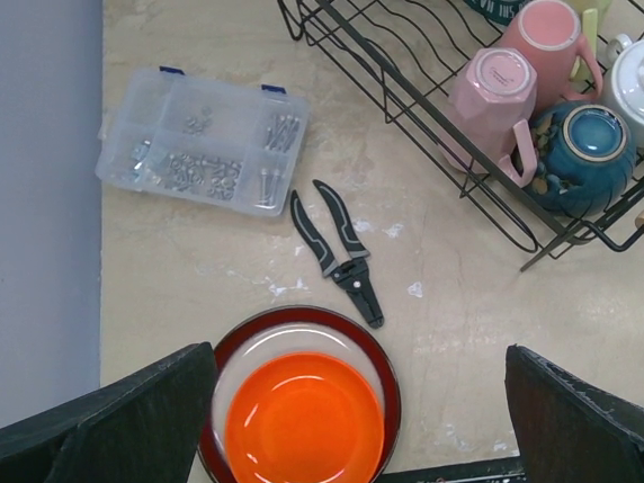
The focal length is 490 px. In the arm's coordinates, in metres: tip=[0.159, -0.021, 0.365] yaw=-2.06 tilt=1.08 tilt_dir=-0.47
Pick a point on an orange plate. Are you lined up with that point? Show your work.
Orange plate: at (304, 416)
Going straight down, the gripper lands at: (380, 381)
Gap right in the image ≈ -0.073 m
Gap up in the image ≈ -0.035 m
Image right, in the arm's axes = (cos(yaw), sin(yaw)) = (cos(-2.06), sin(-2.06)) = (-0.470, -0.883)
Image up, in the arm's axes = (-sin(yaw), cos(yaw)) = (0.883, -0.470)
Move = gap right · image right + gap up · image up = -0.073 · (-0.470, -0.883) + (-0.035) · (0.883, -0.470) = (0.003, 0.081) m
New position = tip + move = (0.159, -0.021) + (0.003, 0.081) = (0.162, 0.060) m
Distance to move = √(0.003² + 0.081²) = 0.081 m
Lined up (within 0.02 m)? 0.081 ≥ 0.02, so no
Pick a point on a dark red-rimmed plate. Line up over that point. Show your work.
Dark red-rimmed plate: at (291, 314)
Going straight down, the gripper lands at: (380, 381)
Gap right in the image ≈ -0.091 m
Gap up in the image ≈ 0.065 m
Image right, in the arm's axes = (cos(yaw), sin(yaw)) = (cos(-2.06), sin(-2.06)) = (-0.470, -0.883)
Image up, in the arm's axes = (-sin(yaw), cos(yaw)) = (0.883, -0.470)
Move = gap right · image right + gap up · image up = -0.091 · (-0.470, -0.883) + 0.065 · (0.883, -0.470) = (0.100, 0.050) m
New position = tip + move = (0.159, -0.021) + (0.100, 0.050) = (0.259, 0.029) m
Distance to move = √(0.100² + 0.050²) = 0.112 m
Lined up already (within 0.02 m)? 0.112 ≥ 0.02, so no
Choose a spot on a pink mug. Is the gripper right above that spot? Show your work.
Pink mug: at (543, 33)
Going straight down, the gripper lands at: (380, 381)
Gap right in the image ≈ 0.149 m
Gap up in the image ≈ 0.309 m
Image right, in the arm's axes = (cos(yaw), sin(yaw)) = (cos(-2.06), sin(-2.06)) = (-0.470, -0.883)
Image up, in the arm's axes = (-sin(yaw), cos(yaw)) = (0.883, -0.470)
Move = gap right · image right + gap up · image up = 0.149 · (-0.470, -0.883) + 0.309 · (0.883, -0.470) = (0.203, -0.277) m
New position = tip + move = (0.159, -0.021) + (0.203, -0.277) = (0.362, -0.298) m
Distance to move = √(0.203² + (-0.277)²) = 0.343 m
Lined up (within 0.02 m)? 0.343 ≥ 0.02, so no
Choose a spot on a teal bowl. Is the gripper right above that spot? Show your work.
Teal bowl: at (586, 149)
Going straight down, the gripper lands at: (380, 381)
Gap right in the image ≈ 0.193 m
Gap up in the image ≈ 0.213 m
Image right, in the arm's axes = (cos(yaw), sin(yaw)) = (cos(-2.06), sin(-2.06)) = (-0.470, -0.883)
Image up, in the arm's axes = (-sin(yaw), cos(yaw)) = (0.883, -0.470)
Move = gap right · image right + gap up · image up = 0.193 · (-0.470, -0.883) + 0.213 · (0.883, -0.470) = (0.097, -0.271) m
New position = tip + move = (0.159, -0.021) + (0.097, -0.271) = (0.256, -0.292) m
Distance to move = √(0.097² + (-0.271)²) = 0.288 m
Lined up (within 0.02 m)? 0.288 ≥ 0.02, so no
